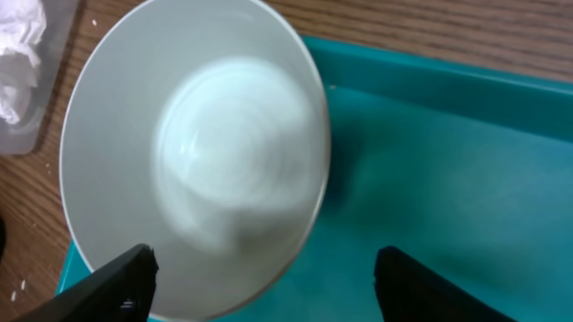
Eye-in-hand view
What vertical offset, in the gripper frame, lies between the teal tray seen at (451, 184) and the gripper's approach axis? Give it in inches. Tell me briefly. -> 0.4 inches up.
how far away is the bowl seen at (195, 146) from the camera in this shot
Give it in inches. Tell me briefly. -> Close to 6.3 inches.
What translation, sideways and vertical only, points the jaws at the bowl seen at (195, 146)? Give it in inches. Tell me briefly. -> Move 1.4 inches left and 0.2 inches up to align with the bowl seen at (195, 146).
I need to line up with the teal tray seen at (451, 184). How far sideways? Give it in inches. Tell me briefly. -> About 2.8 inches right.
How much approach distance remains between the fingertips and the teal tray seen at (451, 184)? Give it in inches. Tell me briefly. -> 1.2 inches or so.
